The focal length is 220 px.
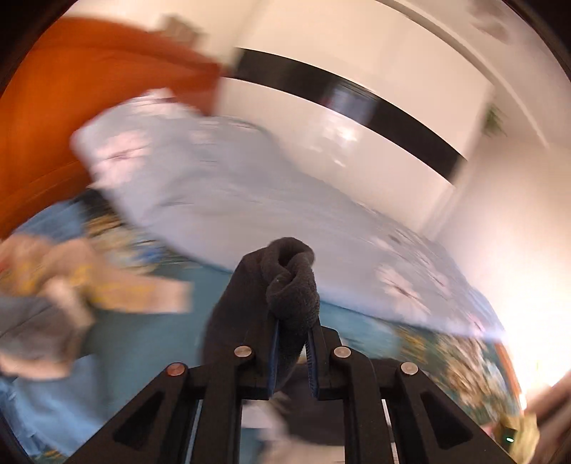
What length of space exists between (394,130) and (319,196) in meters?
0.99

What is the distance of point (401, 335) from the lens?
0.54 m

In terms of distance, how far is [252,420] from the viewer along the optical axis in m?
0.25

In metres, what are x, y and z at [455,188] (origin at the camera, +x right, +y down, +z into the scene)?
(1.645, -0.608, 1.631)

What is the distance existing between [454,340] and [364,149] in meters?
1.42

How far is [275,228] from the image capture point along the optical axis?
25.09 inches

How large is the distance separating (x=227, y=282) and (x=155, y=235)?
8.69 inches

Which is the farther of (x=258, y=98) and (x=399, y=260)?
(x=258, y=98)

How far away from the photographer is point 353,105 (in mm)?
1314

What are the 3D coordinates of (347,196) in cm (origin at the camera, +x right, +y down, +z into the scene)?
(37.8, -34.6, 133.3)

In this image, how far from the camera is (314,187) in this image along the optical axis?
117.2 cm

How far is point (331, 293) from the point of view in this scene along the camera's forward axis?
53.9cm

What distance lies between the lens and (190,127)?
59.8 centimetres

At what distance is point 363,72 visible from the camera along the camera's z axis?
3.792ft

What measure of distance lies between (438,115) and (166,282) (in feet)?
6.74

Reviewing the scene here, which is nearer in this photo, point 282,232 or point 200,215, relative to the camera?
point 200,215

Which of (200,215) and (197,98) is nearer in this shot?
(200,215)

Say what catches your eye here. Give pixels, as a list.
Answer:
- dark cuff (291, 282)
